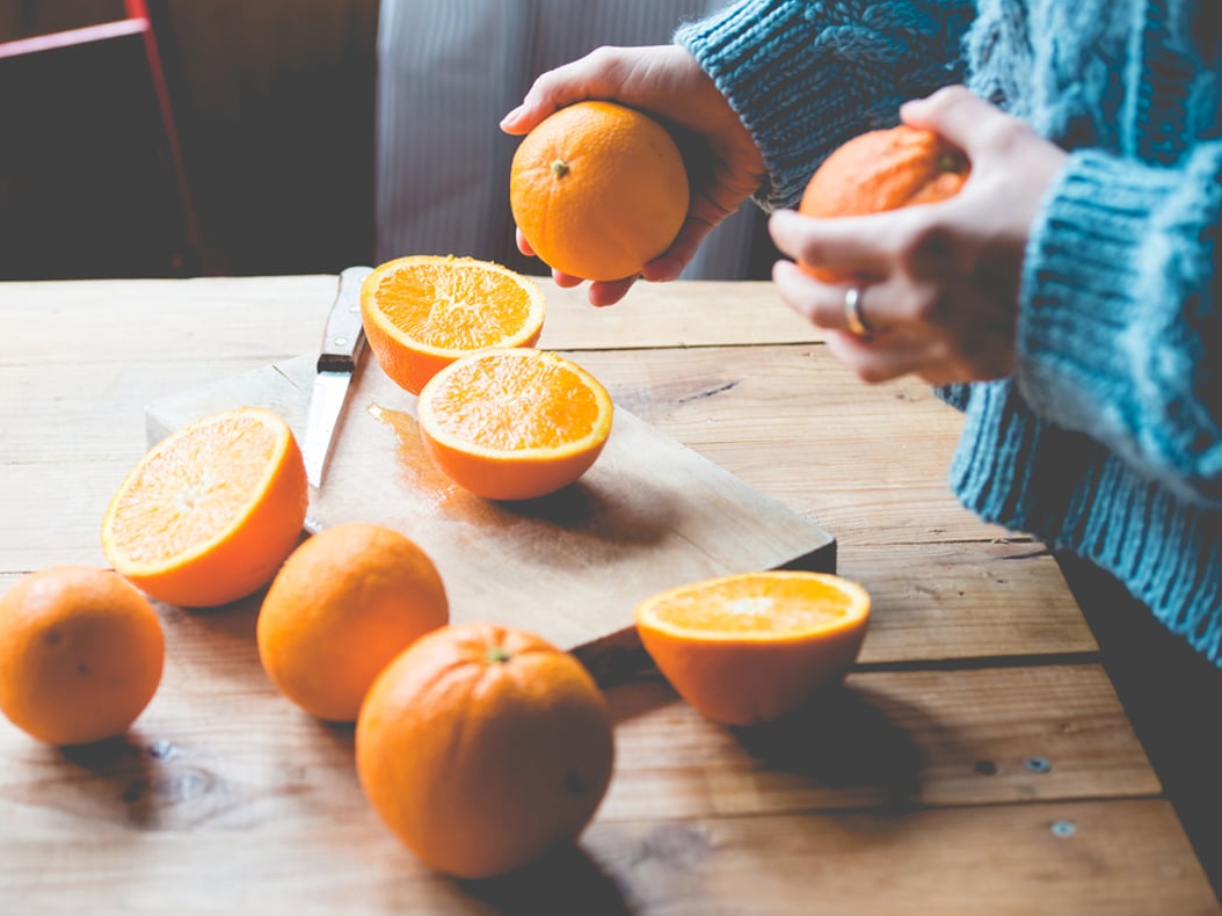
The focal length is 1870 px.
1. Quick one: the halved orange at x=755, y=641 or the knife, which is farther out from the camera?
the knife
2. Give me the direct distance from the wooden cutting board at x=530, y=539 to the halved orange at x=755, y=641.
0.141 meters
3. the knife how wide
0.017 meters
4. In the real world, how long is the halved orange at x=755, y=641?
0.074 meters
5. Along the viewing direction, how far away is the wooden cutting board?
0.740 meters
6. i wonder if the orange at x=482, y=748 is wider than 0.051 meters
Return a boolean.
true
